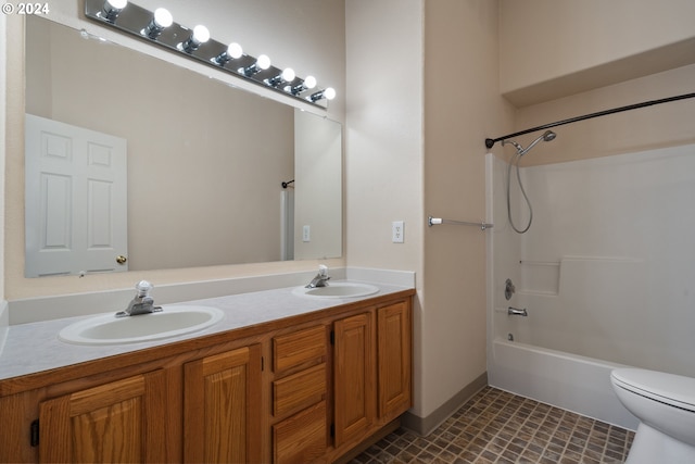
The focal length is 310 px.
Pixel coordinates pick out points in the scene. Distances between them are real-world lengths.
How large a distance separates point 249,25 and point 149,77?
62 centimetres

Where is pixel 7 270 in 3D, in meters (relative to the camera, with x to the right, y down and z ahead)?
(-1.10, 0.12, 1.02)

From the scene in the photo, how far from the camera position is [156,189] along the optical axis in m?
1.34

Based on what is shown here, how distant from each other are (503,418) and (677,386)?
0.83 meters

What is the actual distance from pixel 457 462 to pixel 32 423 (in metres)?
1.57

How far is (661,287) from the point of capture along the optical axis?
212 cm

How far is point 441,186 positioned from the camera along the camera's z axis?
1857 millimetres

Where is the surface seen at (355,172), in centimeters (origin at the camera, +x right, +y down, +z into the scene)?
(5, -40, 208)

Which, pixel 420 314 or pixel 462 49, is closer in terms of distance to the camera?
pixel 420 314

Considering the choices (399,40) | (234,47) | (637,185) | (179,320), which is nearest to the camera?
(179,320)

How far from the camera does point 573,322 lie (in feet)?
8.06

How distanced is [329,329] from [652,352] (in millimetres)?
2324

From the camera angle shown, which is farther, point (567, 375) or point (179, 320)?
point (567, 375)

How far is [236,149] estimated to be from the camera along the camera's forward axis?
63.3 inches

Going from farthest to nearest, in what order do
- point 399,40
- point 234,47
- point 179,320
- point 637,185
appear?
point 637,185, point 399,40, point 234,47, point 179,320

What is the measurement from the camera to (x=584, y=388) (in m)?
1.83

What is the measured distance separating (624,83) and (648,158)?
601 mm

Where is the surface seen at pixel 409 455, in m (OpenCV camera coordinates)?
(0.30, 1.08, 1.52)

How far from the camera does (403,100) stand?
1.82m

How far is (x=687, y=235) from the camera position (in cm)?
205

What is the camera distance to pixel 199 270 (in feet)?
4.81

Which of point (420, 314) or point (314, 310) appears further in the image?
point (420, 314)

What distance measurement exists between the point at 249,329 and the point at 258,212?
0.81 meters
